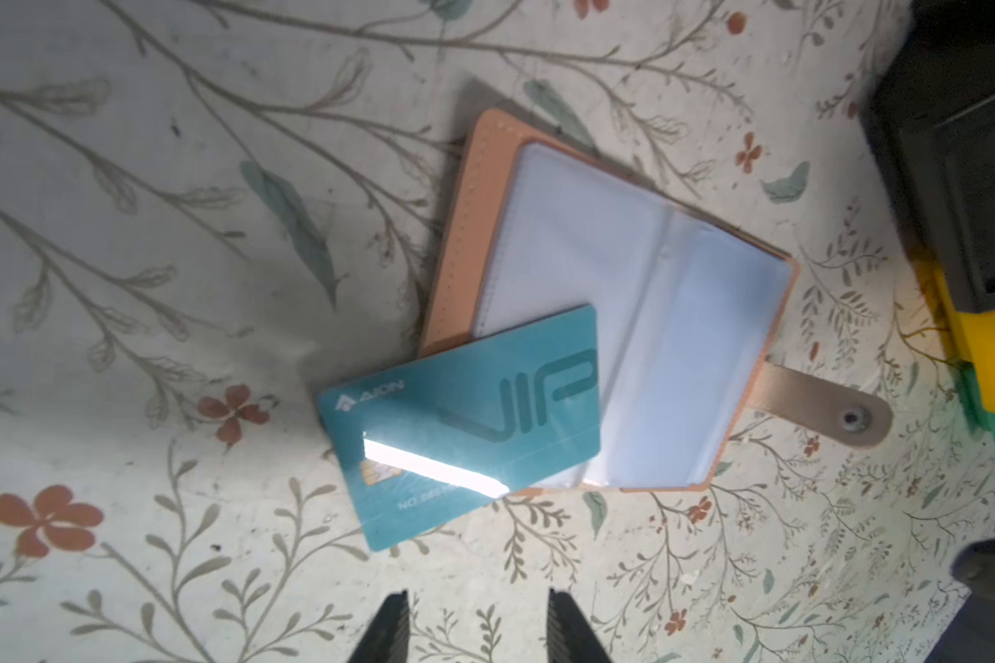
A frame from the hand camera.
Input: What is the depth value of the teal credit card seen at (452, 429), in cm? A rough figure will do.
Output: Maybe 13 cm.
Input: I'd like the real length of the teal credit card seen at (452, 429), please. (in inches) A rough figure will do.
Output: around 3 in
